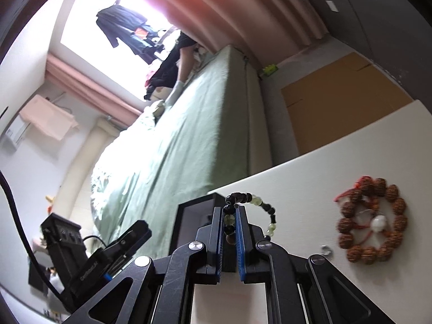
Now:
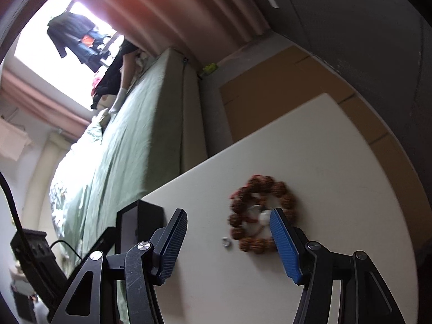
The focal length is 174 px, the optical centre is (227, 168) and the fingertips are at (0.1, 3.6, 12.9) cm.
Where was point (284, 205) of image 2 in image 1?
[395, 211]
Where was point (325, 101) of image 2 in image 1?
[419, 108]
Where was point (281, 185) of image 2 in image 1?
[395, 188]
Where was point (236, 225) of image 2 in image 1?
[346, 231]
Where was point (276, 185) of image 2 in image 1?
[390, 188]
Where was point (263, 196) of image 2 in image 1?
[376, 199]
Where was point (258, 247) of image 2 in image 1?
[371, 257]
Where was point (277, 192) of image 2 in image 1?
[391, 196]
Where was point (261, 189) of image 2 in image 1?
[375, 191]
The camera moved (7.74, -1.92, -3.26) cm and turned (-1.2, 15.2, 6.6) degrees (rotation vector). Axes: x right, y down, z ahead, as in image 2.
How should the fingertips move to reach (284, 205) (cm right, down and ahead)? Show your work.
In image 1: (395, 211)
Lens distortion: too large to triangulate
Depth by eye ≈ 17.9 cm
Right of the camera ≈ 6.2 cm
Down from the camera ≈ 4.1 cm
From the fingertips = (right, down, depth) − fingertips = (6.2, 4.1, 17.9) − (0.1, 3.6, 12.9) = (6.1, 0.5, 5.0) cm
Would closing now pinch that exact spot? no
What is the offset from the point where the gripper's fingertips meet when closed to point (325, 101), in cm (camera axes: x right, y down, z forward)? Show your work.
In image 1: (419, 108)
Lens distortion: too large to triangulate
Depth by eye ≈ 20.1 cm
Right of the camera ≈ 13.8 cm
Down from the camera ≈ -9.4 cm
From the fingertips = (right, down, depth) − fingertips = (13.8, -9.4, 20.1) − (0.1, 3.6, 12.9) = (13.7, -13.0, 7.2) cm
Would closing now pinch that exact spot? no
